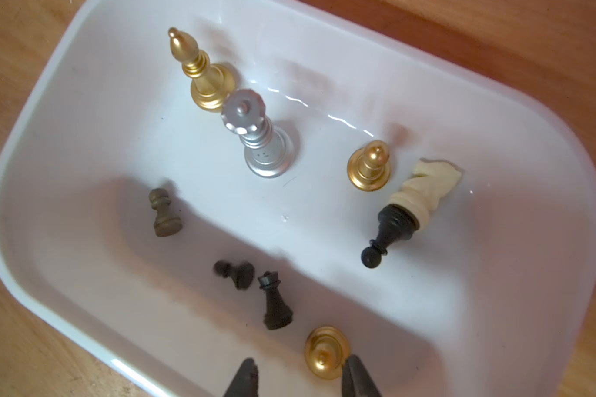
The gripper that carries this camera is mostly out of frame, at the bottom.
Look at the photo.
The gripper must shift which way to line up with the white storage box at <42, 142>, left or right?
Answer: Easy: left.
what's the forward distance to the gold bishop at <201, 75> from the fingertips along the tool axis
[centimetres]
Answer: 12.0 centimetres from the fingertips.
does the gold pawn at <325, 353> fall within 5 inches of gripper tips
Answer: Yep.
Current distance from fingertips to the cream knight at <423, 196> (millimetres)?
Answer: Distance is 107 millimetres.
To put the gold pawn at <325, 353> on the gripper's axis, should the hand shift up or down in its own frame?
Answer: Shift down.
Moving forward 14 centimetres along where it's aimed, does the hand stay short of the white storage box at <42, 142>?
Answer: Nope.
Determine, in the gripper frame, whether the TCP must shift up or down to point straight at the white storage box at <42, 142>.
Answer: Shift up.
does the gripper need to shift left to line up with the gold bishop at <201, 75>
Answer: Yep.
